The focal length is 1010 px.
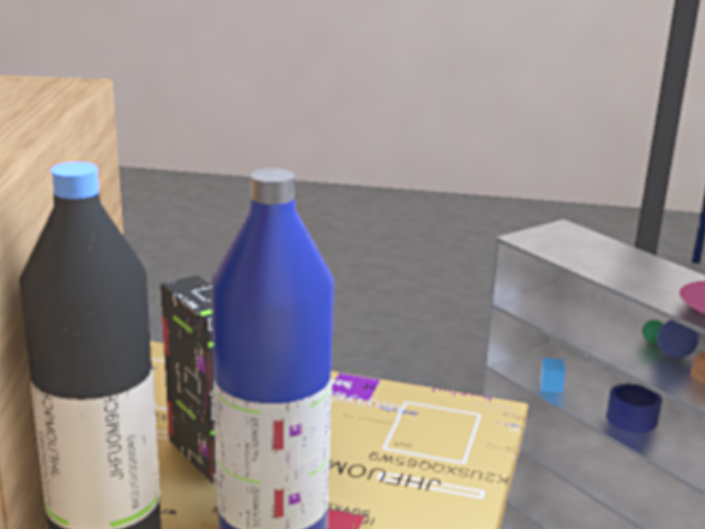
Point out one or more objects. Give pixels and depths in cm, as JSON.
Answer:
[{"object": "bottle", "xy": [272, 386], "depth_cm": 70.9}]

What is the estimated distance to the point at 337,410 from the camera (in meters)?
1.009

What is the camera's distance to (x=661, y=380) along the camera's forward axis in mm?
1651

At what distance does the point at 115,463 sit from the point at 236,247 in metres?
0.188

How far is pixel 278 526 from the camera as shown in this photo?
29.78 inches

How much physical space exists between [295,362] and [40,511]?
26.6 centimetres

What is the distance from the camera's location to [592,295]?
1940 millimetres

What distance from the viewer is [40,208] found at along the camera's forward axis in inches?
31.11

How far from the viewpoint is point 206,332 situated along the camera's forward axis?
82.8 cm

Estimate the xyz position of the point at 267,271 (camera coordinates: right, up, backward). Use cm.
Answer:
(-5.8, -0.5, -68.7)

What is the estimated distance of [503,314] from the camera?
1.940 meters

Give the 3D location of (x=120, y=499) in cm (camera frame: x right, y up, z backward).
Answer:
(-17.4, -17.6, -75.2)

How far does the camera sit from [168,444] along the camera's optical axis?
94.2 centimetres
